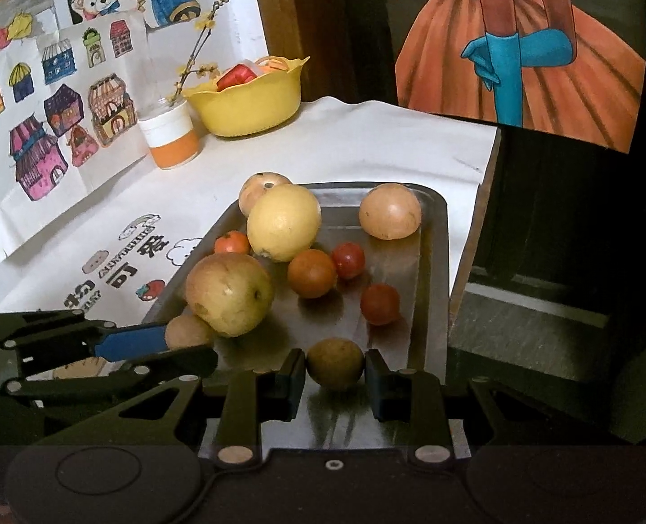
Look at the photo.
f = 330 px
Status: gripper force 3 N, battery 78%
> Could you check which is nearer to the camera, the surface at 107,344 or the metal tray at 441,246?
the surface at 107,344
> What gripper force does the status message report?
3 N
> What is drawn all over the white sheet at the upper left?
Small colorful houses
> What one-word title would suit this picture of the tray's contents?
Produce
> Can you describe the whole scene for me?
A black gripper reaches over a metal tray holding round fruits and tomato-like items in yellow, brown, orange and red. The tray sits on a white covering printed with dark characters and little pictures. Around it are a yellow bowl, a white and orange container with a twig, and colorful artwork.
